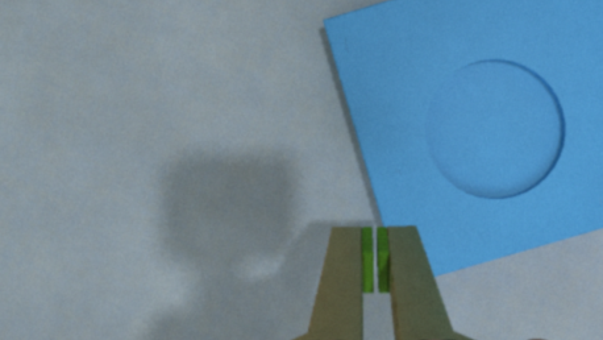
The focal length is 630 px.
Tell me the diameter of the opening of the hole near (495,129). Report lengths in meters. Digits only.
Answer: 0.042
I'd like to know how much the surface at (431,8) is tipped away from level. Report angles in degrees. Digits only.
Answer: 0
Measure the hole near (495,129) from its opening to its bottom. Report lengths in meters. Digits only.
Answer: 0.004
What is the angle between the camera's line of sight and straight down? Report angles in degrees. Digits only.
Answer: 7
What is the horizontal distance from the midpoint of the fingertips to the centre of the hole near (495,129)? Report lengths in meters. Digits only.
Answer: 0.046
